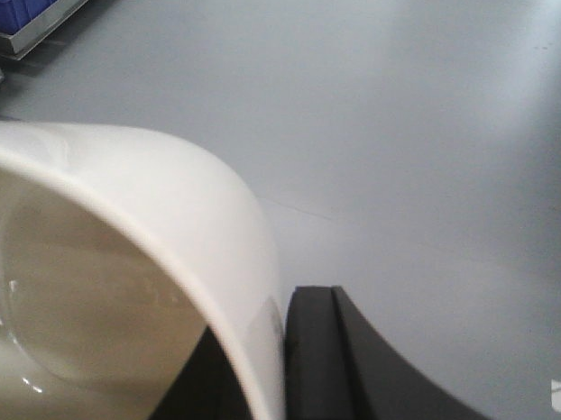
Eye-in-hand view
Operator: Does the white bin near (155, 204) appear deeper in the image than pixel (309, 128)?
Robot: No.
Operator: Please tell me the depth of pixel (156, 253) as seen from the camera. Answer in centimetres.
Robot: Estimated at 8 centimetres.
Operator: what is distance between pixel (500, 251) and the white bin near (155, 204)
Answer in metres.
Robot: It's about 1.41 metres.
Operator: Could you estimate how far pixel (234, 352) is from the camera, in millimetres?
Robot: It's about 77 millimetres away.
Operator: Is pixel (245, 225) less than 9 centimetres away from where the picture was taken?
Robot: No.
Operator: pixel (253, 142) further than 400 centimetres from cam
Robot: No.
